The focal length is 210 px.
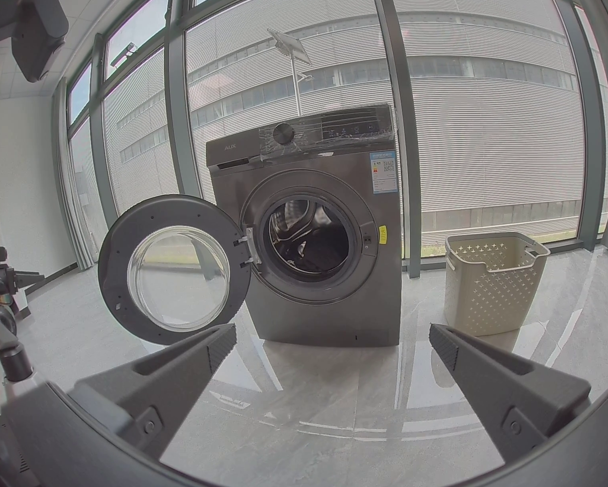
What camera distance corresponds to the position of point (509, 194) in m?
0.86

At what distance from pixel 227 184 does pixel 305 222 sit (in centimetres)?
28.4

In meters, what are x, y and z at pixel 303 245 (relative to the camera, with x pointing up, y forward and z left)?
(-0.007, 0.771, 0.002)

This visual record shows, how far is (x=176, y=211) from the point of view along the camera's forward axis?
52.0 cm

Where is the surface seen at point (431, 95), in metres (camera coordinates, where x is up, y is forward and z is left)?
(0.761, 0.784, -0.650)

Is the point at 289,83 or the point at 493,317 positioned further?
the point at 289,83

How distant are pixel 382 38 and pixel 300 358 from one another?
5.442 feet

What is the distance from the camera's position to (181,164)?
1295 mm

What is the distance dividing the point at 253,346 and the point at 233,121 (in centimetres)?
132.0

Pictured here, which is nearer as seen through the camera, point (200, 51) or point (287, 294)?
point (287, 294)

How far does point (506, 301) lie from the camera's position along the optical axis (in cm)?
52.7

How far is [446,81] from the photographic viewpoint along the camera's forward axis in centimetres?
72.5

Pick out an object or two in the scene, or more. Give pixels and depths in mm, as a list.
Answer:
- drum [317, 248]: 763 mm

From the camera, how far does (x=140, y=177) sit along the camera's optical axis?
63.91 inches

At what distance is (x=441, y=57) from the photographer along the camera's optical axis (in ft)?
2.21

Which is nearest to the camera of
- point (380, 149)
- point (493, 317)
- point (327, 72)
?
point (380, 149)

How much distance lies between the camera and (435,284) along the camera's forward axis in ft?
3.26

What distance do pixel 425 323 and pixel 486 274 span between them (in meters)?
0.36
